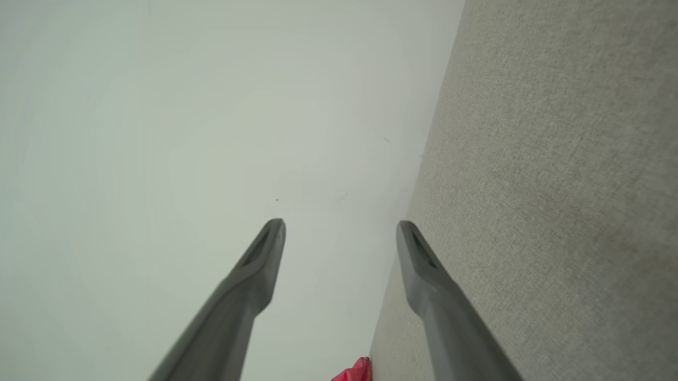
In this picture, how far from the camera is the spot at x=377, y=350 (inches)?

About 18.9 in.

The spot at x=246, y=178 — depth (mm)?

About 694 mm.

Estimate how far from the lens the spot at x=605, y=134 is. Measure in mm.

About 124 mm.

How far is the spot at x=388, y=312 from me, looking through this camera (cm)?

About 43.5 cm.

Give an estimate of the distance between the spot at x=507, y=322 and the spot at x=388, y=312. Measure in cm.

About 29.3 cm.

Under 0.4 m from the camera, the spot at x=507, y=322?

Yes.

